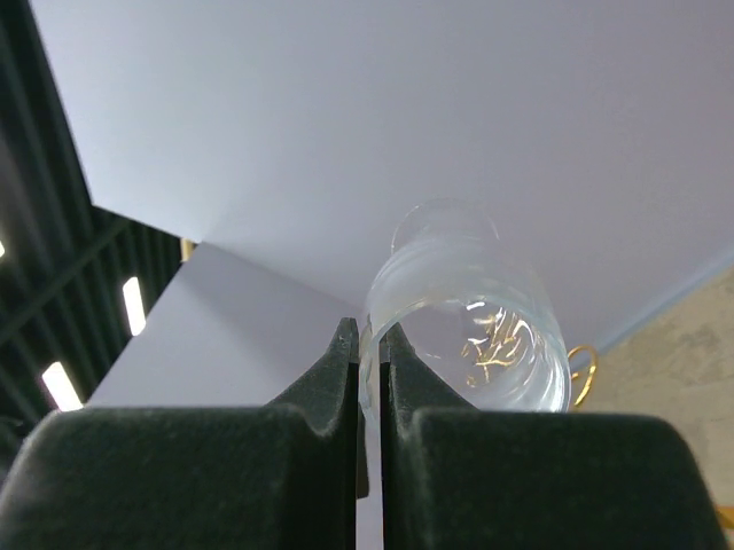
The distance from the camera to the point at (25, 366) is 92.2 inches.
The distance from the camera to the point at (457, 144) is 28.4 inches.
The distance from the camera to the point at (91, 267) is 101.1 inches.
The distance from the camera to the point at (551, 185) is 28.6 inches.
